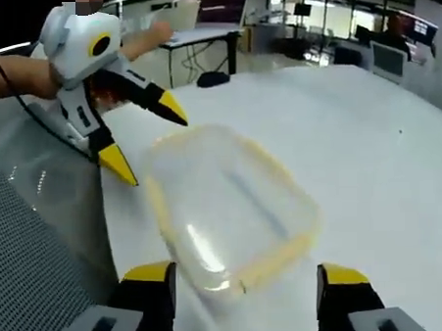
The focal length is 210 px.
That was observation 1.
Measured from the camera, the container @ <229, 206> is 0.24 metres away.
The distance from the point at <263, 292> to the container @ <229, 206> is 0.11 metres.
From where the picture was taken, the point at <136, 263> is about 0.19 metres away.
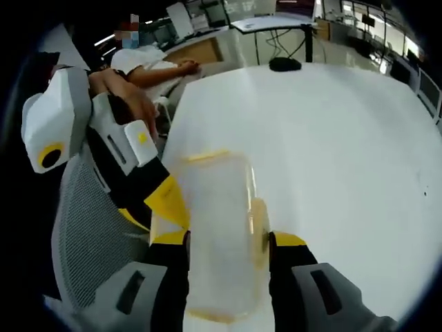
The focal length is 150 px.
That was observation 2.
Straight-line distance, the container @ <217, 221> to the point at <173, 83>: 0.79 metres.
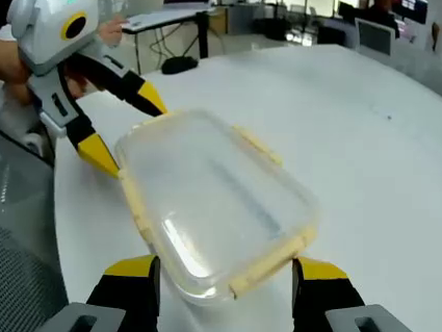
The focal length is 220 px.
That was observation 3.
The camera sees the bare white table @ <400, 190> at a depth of 0.22 metres.
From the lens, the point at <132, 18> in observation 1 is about 4.08 metres away.
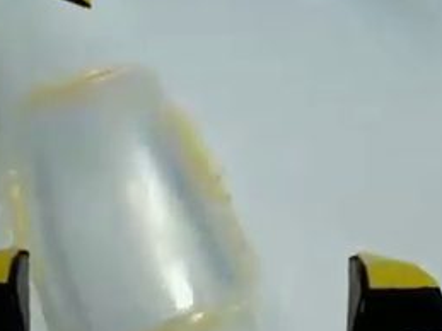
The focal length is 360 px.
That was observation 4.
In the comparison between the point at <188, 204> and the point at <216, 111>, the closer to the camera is the point at <188, 204>.
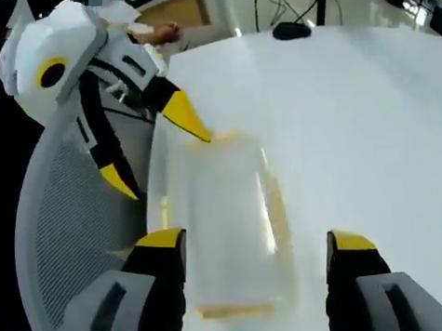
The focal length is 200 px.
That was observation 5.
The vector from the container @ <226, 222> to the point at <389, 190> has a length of 0.22 metres.
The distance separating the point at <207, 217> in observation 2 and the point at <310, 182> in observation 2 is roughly 0.16 metres.
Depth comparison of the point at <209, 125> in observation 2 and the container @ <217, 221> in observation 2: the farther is the point at <209, 125> in observation 2.
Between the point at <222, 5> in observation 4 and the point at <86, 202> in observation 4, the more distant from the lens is the point at <222, 5> in observation 4.
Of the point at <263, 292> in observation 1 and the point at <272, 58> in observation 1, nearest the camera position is the point at <263, 292> in observation 1.
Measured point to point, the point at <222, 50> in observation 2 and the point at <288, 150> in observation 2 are 1.95 metres apart.
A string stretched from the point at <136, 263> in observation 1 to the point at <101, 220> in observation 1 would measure 0.10 metres.
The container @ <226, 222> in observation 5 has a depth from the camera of 0.24 metres.
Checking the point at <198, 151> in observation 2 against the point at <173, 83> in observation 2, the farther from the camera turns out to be the point at <173, 83> in observation 2.
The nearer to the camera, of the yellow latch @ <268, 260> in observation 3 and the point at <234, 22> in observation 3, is the yellow latch @ <268, 260> in observation 3.
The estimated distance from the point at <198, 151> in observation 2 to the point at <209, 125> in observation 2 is 0.07 metres.
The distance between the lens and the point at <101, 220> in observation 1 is 0.25 metres.
